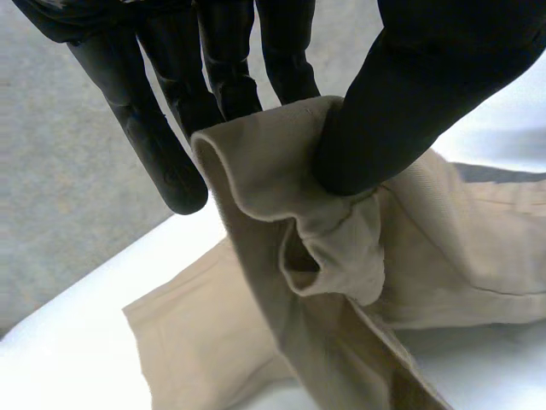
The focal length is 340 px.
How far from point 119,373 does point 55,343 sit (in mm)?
214

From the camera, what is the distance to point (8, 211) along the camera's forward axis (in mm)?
632

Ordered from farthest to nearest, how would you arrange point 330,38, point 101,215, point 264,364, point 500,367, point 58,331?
1. point 330,38
2. point 101,215
3. point 58,331
4. point 264,364
5. point 500,367

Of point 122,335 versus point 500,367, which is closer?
point 500,367

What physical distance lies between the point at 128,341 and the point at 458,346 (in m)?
0.393

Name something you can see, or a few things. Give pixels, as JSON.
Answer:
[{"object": "rolled leg hem", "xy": [333, 231]}]

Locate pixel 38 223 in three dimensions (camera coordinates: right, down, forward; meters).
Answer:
(-0.467, 0.031, 0.660)

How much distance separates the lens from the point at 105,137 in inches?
26.95

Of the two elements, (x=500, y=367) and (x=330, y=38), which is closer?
(x=500, y=367)

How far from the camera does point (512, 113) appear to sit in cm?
47.5

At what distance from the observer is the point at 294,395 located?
27.8cm

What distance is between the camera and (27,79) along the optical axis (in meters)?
0.603

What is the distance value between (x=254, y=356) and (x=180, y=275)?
9.23 inches

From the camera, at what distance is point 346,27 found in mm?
902

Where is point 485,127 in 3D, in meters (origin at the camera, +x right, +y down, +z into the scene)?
(0.302, -0.114, 0.473)

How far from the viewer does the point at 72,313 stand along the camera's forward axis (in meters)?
0.595

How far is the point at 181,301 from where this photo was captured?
1.523 feet

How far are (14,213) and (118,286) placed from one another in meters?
0.257
